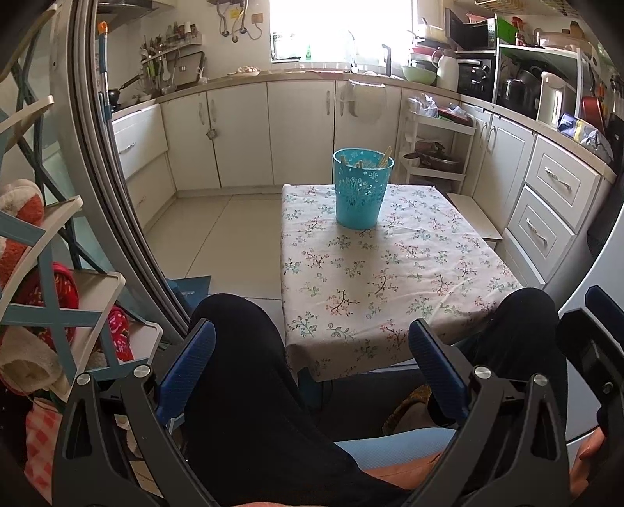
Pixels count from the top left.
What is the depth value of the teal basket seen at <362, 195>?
~48.1 centimetres
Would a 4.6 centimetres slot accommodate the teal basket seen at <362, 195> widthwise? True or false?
false
